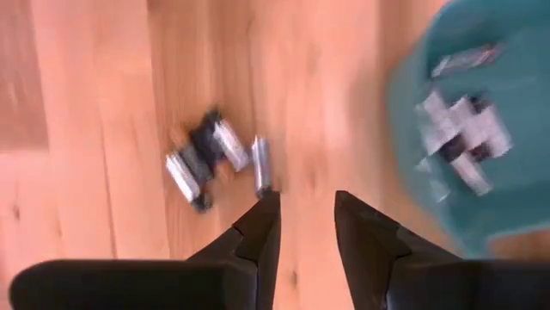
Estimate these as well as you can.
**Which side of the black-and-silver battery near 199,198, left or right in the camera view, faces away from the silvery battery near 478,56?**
left

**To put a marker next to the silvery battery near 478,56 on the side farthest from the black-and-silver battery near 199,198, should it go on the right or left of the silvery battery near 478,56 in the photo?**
right

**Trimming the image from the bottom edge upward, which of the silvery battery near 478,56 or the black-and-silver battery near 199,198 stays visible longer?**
the silvery battery

